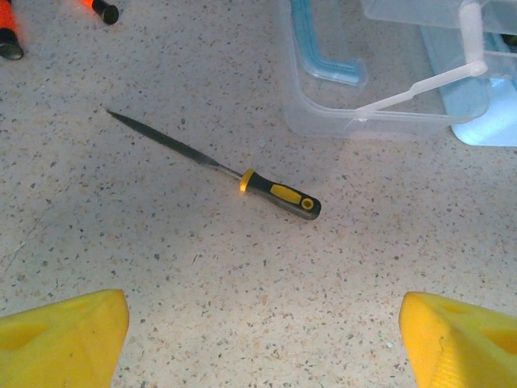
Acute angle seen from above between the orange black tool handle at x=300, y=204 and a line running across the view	25 degrees
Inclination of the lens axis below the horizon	67 degrees
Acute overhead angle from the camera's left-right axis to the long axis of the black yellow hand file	25 degrees
